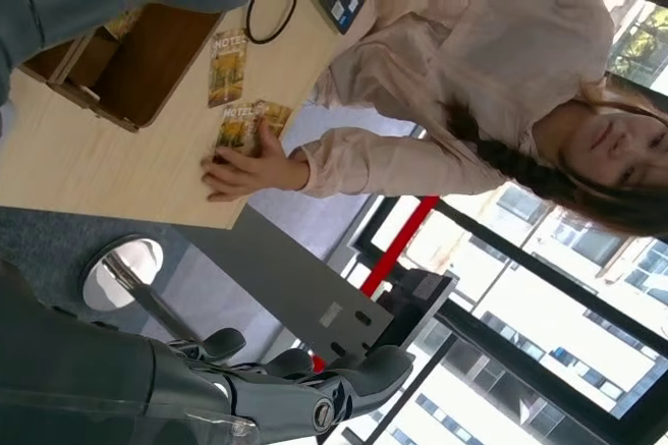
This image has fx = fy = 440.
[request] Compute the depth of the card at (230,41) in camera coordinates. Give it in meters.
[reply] The card at (230,41) appears at a camera distance of 0.463 meters.
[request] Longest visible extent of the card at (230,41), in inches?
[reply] The length of the card at (230,41) is about 3.2 inches.
